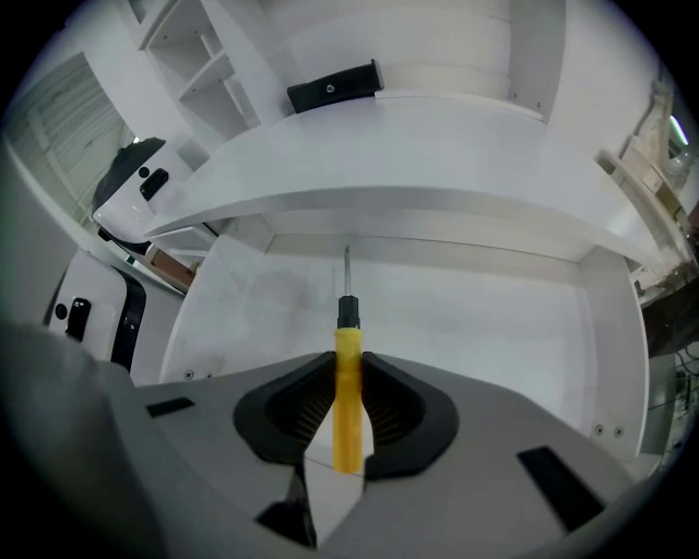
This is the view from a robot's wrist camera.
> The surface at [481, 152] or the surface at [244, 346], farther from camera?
The surface at [244, 346].
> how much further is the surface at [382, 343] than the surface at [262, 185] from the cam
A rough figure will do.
About 5 centimetres.
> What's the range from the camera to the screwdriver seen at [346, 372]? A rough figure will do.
About 11 centimetres.
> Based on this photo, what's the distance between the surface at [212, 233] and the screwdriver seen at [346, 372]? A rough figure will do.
About 24 centimetres.
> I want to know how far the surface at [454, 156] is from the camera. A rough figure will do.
About 9 centimetres.
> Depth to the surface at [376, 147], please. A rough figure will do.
About 10 centimetres.
